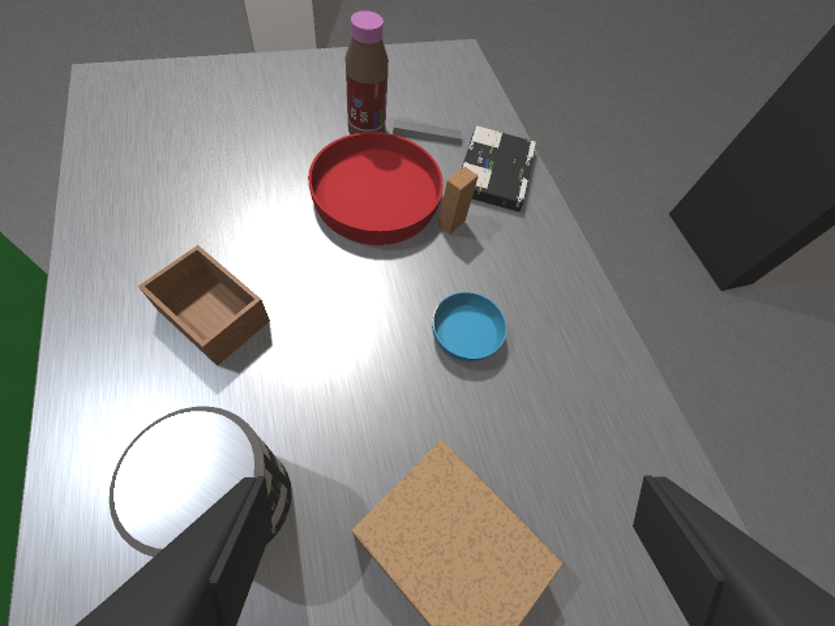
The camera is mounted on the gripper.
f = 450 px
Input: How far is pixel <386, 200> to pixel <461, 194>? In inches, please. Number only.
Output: 4
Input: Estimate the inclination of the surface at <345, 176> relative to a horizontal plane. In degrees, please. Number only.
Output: 0
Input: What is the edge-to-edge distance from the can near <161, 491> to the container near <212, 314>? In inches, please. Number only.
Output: 3
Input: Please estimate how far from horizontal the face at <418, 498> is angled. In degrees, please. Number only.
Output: 0
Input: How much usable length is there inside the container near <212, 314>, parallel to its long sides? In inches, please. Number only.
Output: 3
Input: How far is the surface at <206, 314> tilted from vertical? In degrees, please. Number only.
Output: 90
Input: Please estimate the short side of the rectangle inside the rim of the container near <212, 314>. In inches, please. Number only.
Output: 2
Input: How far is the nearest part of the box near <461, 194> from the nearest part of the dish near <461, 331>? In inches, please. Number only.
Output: 3
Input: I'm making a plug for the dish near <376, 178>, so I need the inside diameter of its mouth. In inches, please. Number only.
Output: 5
